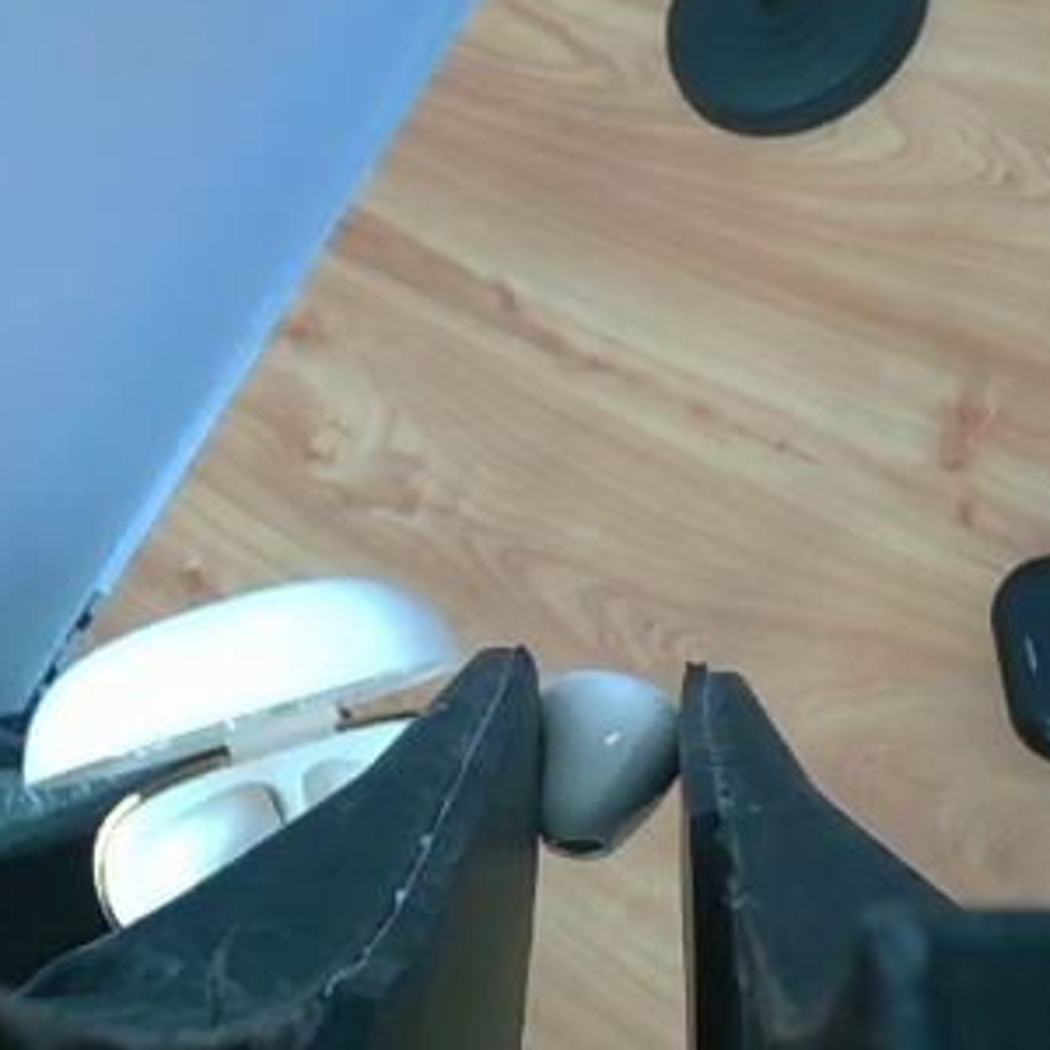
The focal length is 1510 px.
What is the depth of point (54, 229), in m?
0.655
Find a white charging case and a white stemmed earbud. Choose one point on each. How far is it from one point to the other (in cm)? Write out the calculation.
White charging case: at (222, 694), depth ~ 17.0 cm
White stemmed earbud: at (603, 712), depth ~ 15.1 cm
Difference in the image plane ~ 4.4 cm
Depth difference = 17.0 - 15.1 = 1.9 cm
Straight-line distance = sqrt(difference in the image plane**2 + depth difference**2) = sqrt(4.4**2 + 1.9**2) = 4.8 cm
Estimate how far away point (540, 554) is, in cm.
58.4
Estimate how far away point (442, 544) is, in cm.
60.6
